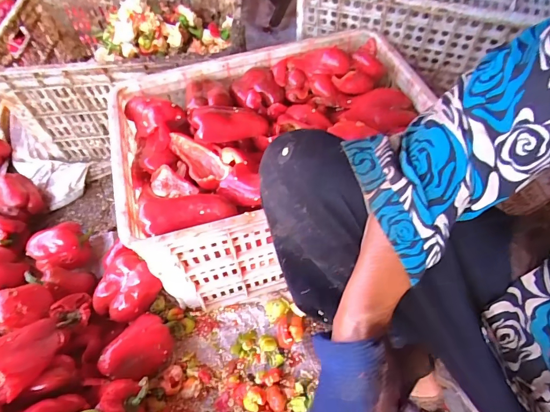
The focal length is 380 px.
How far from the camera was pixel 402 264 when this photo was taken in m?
0.296

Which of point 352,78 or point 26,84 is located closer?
point 352,78

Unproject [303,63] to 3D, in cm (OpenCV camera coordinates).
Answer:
(5.2, -26.5, 70.1)

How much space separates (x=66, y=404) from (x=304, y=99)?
1.999 feet

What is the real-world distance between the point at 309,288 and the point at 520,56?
281 millimetres

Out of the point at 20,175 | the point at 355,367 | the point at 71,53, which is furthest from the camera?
the point at 71,53

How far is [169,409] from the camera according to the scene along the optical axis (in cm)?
62.1

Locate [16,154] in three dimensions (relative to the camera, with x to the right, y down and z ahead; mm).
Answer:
(-666, -132, 971)

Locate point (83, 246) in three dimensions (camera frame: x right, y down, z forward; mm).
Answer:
(-387, 82, 762)

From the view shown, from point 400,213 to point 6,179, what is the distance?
888mm

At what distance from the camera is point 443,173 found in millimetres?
306

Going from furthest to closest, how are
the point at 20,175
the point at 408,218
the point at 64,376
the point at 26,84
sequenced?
the point at 20,175 → the point at 26,84 → the point at 64,376 → the point at 408,218

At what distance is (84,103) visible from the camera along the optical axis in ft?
2.684

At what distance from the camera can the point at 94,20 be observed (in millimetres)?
1009

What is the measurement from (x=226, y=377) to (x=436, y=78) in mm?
708

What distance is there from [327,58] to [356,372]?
0.541 metres

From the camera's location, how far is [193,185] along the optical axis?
550 millimetres

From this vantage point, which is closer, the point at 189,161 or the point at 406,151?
the point at 406,151

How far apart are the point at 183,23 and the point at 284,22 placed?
0.507 meters

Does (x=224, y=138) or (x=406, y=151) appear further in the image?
(x=224, y=138)

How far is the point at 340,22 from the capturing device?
745mm

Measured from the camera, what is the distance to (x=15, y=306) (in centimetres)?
60.2

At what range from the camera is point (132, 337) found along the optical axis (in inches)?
23.85
